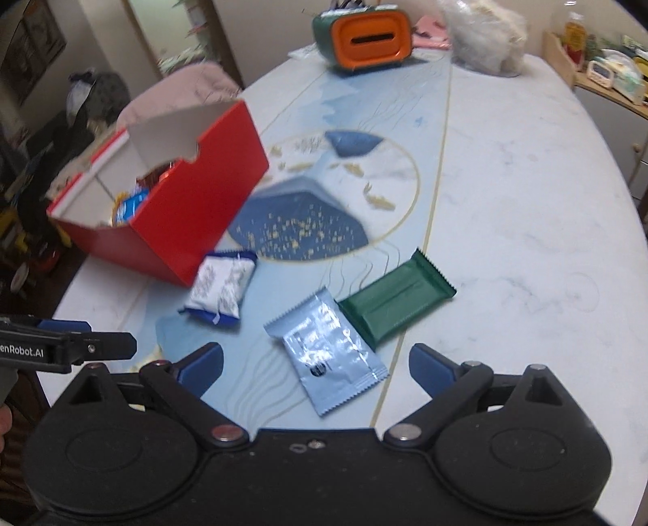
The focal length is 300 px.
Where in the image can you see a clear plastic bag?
(484, 39)

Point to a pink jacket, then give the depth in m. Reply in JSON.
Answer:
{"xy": [182, 91], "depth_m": 0.891}

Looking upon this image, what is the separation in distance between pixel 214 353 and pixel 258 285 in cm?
16.9

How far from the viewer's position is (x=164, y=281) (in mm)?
313

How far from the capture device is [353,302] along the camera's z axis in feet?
0.778

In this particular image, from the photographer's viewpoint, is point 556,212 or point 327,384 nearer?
point 327,384

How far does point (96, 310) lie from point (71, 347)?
0.764 ft

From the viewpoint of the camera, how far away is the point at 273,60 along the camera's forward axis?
1.031m

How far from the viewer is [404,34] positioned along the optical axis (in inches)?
18.34

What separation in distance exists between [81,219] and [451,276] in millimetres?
519

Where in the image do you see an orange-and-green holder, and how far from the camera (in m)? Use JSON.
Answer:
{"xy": [362, 39], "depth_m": 0.469}

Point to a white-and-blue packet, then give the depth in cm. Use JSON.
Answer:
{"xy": [220, 289], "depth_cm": 26.5}

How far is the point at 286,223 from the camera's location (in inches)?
12.60

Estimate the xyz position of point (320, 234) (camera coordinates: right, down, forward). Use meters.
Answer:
(0.003, -0.041, 0.301)

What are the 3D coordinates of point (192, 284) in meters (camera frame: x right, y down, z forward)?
(-0.132, 0.010, 0.299)

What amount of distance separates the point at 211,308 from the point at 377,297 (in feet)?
0.476

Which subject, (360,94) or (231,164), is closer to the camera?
(231,164)

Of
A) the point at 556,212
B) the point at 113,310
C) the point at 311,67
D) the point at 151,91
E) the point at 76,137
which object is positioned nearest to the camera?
the point at 556,212

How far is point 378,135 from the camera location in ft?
1.259

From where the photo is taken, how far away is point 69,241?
53.80 inches

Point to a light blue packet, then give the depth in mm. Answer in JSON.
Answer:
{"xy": [330, 356], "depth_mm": 213}

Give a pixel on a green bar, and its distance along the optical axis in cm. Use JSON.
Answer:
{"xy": [395, 304], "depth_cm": 22.5}

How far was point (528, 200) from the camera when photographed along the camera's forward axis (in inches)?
10.63
